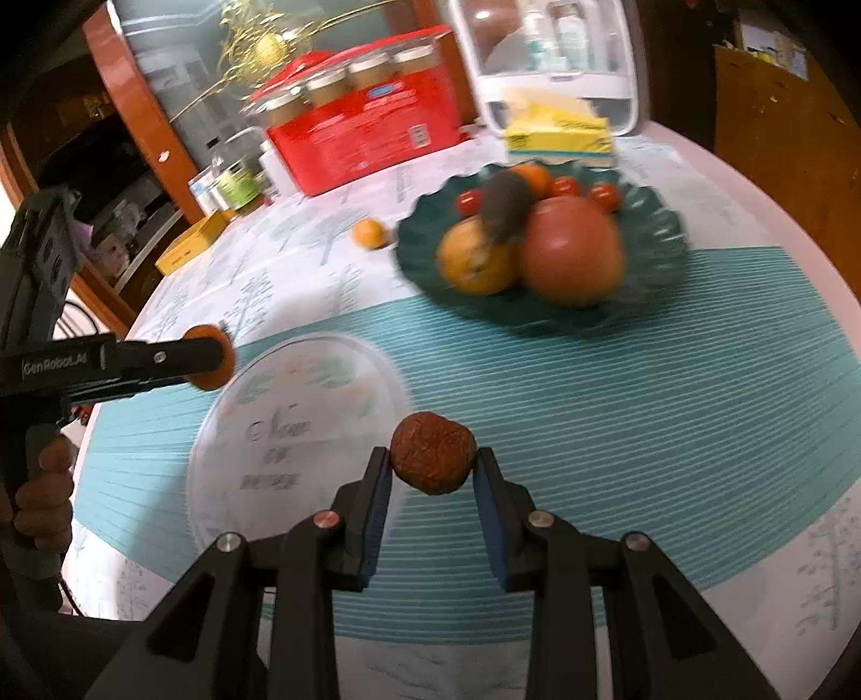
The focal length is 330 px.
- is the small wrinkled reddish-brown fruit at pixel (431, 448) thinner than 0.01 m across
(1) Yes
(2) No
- (2) No
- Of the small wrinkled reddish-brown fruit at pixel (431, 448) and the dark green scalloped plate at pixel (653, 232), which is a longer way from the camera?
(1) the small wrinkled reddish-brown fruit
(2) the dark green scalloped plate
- (2) the dark green scalloped plate
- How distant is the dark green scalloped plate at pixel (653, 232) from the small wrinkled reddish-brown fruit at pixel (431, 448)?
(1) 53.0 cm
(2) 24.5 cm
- (2) 24.5 cm
